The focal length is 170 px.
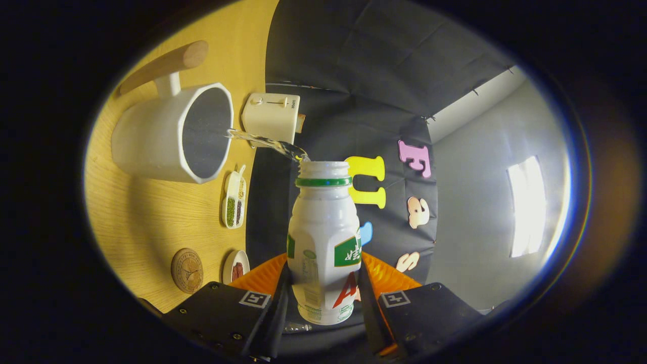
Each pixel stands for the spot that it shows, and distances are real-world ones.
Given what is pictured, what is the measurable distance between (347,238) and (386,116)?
1376 mm

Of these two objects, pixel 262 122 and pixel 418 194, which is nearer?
pixel 262 122

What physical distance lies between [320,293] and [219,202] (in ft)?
1.388

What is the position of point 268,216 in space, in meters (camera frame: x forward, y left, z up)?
(0.783, 0.296, -0.161)

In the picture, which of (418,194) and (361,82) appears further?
(418,194)

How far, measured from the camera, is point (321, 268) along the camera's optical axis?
0.090 m

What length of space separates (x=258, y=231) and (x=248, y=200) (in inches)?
7.27

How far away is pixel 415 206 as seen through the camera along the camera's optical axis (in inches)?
41.91

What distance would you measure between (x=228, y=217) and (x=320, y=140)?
729mm

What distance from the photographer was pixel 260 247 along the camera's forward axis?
0.738 meters

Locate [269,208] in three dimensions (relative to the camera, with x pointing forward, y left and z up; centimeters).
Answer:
(79.3, 29.2, -11.5)

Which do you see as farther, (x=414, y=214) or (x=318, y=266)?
(x=414, y=214)

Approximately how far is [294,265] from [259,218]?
747mm

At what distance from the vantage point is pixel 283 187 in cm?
83.6

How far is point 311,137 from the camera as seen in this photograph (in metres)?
0.944

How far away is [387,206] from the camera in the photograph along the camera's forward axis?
99.3cm

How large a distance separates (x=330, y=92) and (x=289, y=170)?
771 mm

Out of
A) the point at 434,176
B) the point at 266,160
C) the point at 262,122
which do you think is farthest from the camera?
the point at 434,176

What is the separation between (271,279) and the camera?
0.294 ft

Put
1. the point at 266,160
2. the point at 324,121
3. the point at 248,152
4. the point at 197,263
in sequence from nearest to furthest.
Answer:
the point at 197,263
the point at 248,152
the point at 266,160
the point at 324,121

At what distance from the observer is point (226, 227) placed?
1.458 ft

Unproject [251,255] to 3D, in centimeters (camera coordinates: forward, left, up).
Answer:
(71.8, 38.5, -38.8)

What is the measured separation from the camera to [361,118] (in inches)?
42.98
